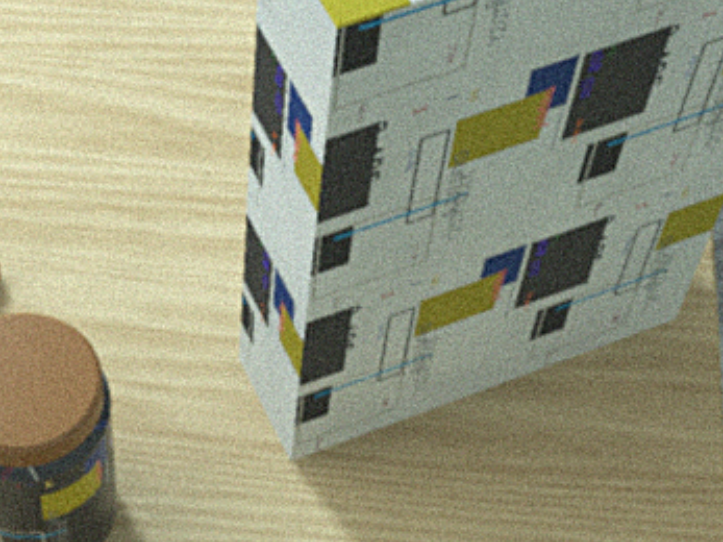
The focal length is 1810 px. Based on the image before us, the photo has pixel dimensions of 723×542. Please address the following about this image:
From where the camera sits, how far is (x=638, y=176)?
747 mm

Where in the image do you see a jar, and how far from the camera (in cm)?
(30, 442), 68.3 cm

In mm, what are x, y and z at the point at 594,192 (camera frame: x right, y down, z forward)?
(93, -31, 742)

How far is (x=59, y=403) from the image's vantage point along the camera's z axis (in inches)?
27.33

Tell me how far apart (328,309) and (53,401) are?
0.115 meters

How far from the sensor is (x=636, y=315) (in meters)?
0.854

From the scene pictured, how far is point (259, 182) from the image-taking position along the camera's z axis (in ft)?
2.352

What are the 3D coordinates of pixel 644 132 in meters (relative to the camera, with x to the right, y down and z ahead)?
(0.109, -0.054, 0.721)

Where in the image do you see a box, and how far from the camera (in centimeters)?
(517, 92), 65.7 centimeters

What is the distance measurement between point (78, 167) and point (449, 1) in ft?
1.151

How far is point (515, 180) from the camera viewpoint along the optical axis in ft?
2.315

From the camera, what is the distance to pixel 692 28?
0.675 m

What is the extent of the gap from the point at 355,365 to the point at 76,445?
133 mm

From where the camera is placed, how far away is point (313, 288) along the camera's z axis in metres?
0.703

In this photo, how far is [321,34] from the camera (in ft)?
1.947
